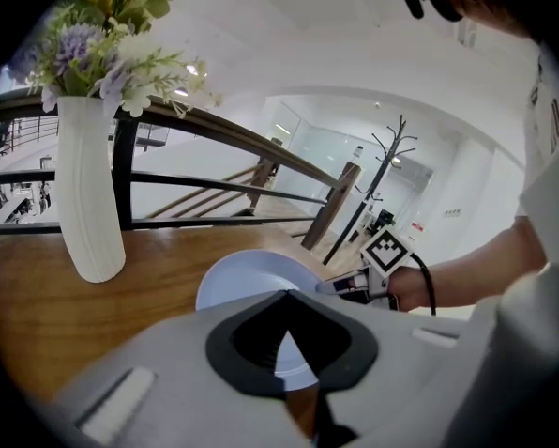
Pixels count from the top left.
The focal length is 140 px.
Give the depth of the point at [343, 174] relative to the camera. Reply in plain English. Estimated at 137 centimetres.
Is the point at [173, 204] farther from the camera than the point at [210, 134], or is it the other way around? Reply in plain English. The more distant is the point at [173, 204].
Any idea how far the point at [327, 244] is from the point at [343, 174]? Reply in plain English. I'd say 147 centimetres.
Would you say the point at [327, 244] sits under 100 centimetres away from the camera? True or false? false
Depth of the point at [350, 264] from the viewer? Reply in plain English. Somewhere near 217 centimetres.
